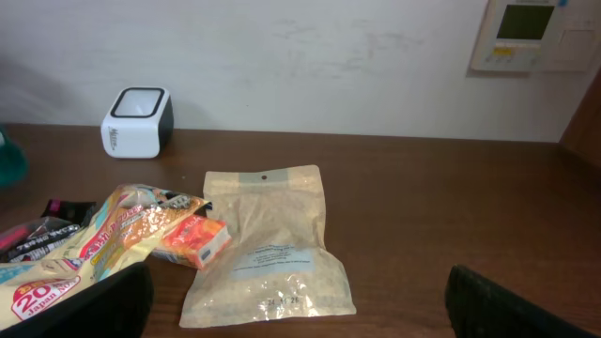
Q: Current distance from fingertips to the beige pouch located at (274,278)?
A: 18.1 cm.
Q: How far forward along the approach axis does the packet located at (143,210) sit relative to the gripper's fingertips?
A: 18.4 cm.
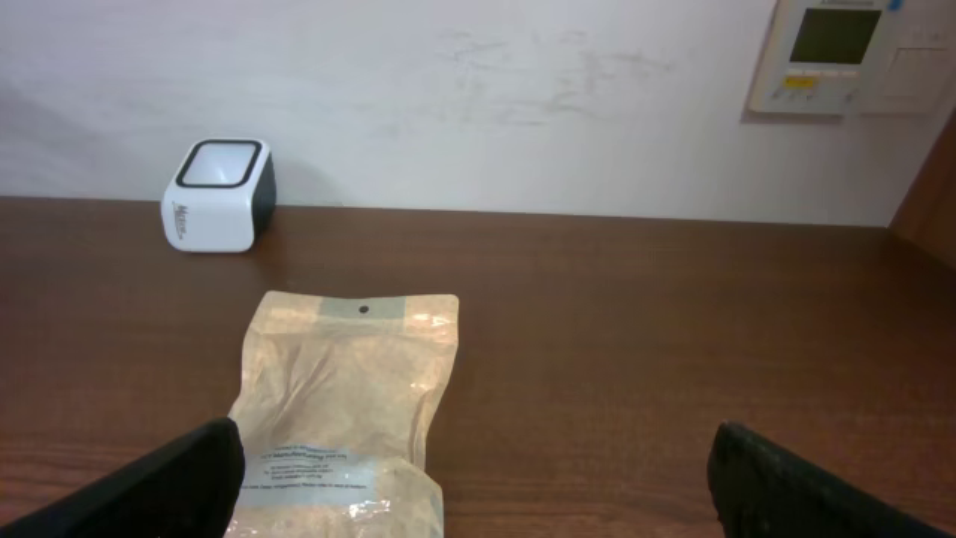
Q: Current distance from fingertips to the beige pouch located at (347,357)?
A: 25.3 cm.
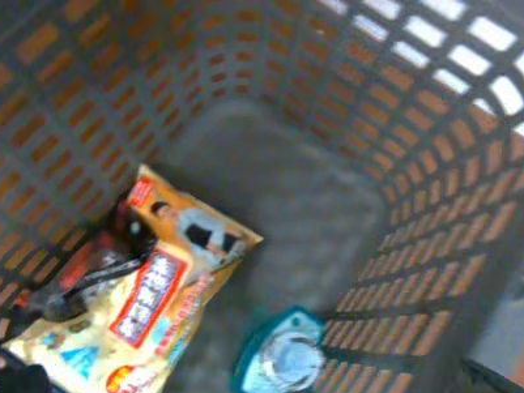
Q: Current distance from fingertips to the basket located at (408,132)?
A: 31.7 cm.
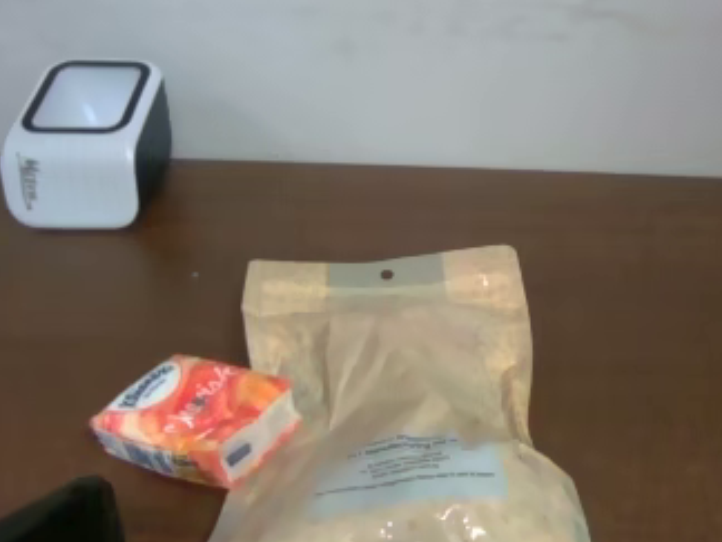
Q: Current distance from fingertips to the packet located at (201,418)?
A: 23.6 cm.
